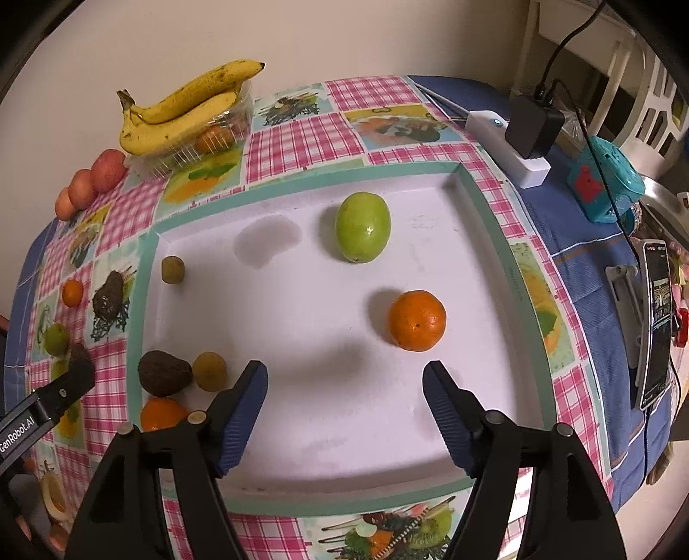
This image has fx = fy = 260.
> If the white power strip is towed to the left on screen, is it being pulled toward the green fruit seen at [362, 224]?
yes
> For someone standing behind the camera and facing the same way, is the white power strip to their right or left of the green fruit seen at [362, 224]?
right
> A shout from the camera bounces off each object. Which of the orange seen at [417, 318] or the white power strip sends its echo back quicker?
the orange
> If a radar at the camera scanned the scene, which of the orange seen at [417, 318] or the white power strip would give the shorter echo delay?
the orange
